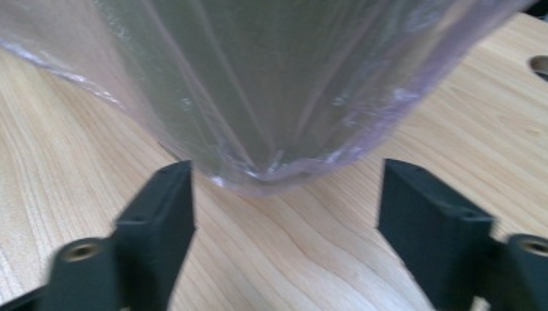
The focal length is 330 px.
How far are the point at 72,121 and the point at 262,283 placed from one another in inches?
6.06

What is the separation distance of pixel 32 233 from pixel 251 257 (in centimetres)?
10.8

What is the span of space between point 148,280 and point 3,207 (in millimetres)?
144

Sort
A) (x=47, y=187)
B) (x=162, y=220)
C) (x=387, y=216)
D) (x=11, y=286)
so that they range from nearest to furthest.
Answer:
(x=162, y=220) → (x=387, y=216) → (x=11, y=286) → (x=47, y=187)

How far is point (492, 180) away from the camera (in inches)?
8.06

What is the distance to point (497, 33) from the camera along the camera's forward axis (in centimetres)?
32.3

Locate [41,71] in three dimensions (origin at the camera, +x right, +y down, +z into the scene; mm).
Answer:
(-168, -61, 226)

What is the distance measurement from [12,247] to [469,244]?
0.18 meters

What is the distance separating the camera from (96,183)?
0.17 meters

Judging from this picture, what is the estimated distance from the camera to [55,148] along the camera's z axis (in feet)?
0.61

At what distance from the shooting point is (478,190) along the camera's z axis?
199 mm

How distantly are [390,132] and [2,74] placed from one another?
0.895 ft

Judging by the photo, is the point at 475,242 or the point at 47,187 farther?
the point at 47,187

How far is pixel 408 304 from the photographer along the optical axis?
0.500ft

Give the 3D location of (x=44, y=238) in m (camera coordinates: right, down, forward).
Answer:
(-0.112, 0.040, 0.151)

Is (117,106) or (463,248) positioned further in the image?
(117,106)

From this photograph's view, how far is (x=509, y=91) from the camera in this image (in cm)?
26.4

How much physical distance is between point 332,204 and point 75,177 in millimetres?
144

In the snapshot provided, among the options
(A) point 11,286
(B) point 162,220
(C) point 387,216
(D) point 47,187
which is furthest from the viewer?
(D) point 47,187

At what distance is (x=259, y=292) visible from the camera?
0.487ft

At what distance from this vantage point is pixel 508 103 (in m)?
0.26

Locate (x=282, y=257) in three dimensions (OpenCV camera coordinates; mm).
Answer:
(4, 50, 160)
